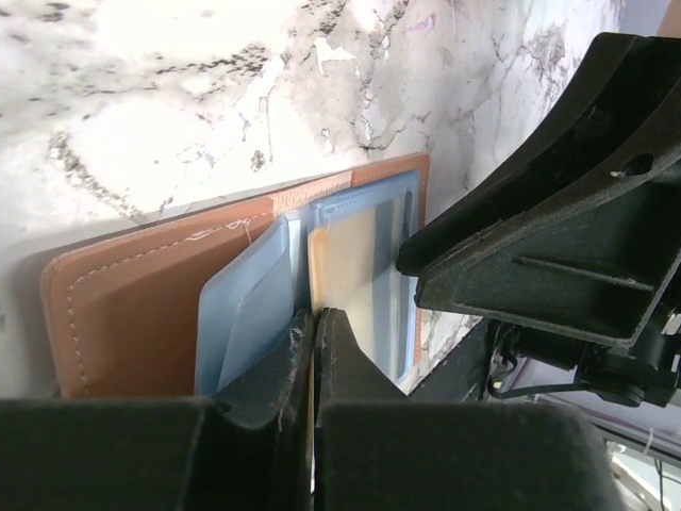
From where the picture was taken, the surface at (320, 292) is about 15.4 centimetres away.
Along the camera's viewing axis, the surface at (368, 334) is 18.9 centimetres out.
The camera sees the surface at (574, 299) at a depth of 16.8 centimetres.
